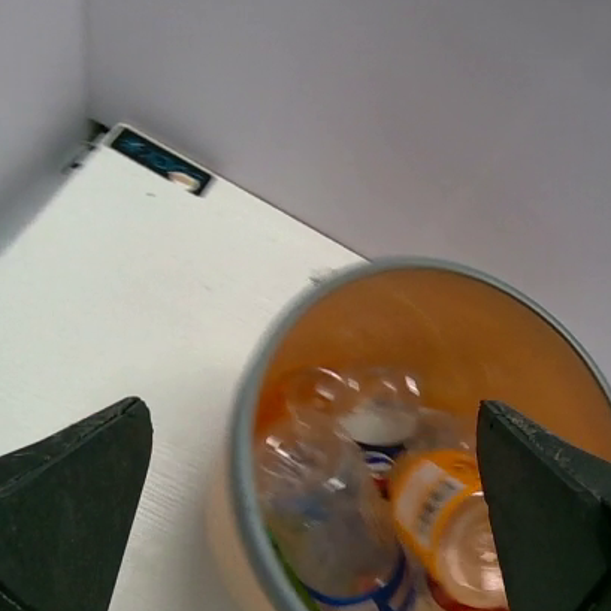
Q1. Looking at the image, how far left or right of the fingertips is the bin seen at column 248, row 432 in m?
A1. 0.035 meters to the left

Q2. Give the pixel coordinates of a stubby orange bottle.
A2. column 444, row 523

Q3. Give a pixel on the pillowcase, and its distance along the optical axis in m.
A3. I don't see the pillowcase anywhere in the frame.

